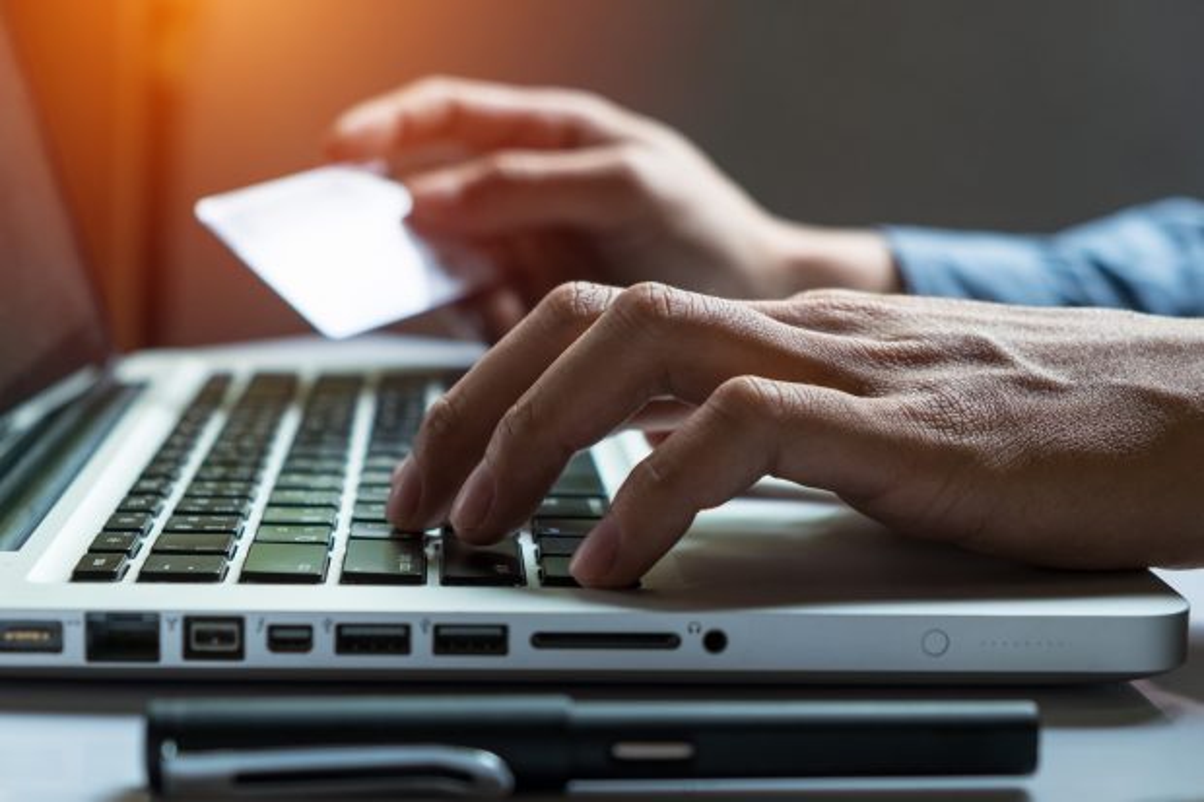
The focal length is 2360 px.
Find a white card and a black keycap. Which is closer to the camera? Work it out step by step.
White card: pixel (340, 249), depth ≈ 64.0 cm
Black keycap: pixel (286, 564), depth ≈ 44.2 cm
Comparison: 44.2 < 64.0
Closer: black keycap
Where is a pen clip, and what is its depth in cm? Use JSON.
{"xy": [334, 771], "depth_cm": 37.5}
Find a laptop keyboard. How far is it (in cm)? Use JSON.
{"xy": [313, 498], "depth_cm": 49.5}
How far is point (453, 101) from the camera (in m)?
0.76
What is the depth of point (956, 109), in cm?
94.4
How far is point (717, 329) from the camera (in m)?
0.46
